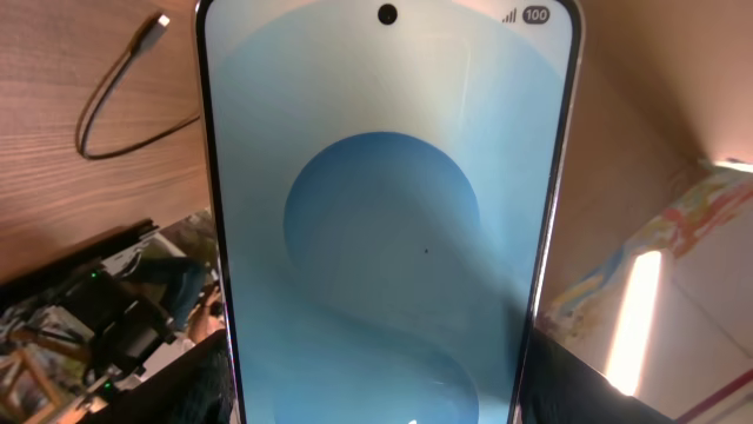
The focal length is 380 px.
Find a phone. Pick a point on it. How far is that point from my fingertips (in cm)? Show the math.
Where the fingertips would meet: at (373, 348), depth ≈ 9.5 cm
Phone: at (388, 104), depth ≈ 7.5 cm
Forward = object depth - fingertip depth = 7.5 - 9.5 = -2.0 cm
Right of the fingertips ≈ 0.3 cm
Down from the fingertips ≈ -5.5 cm
Straight-line distance = √(forward² + right² + down²) = √((-2.0)² + 0.3² + (-5.5)²) = 5.9 cm
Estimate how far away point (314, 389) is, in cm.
9.5
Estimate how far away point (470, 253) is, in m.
0.084
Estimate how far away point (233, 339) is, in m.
0.090
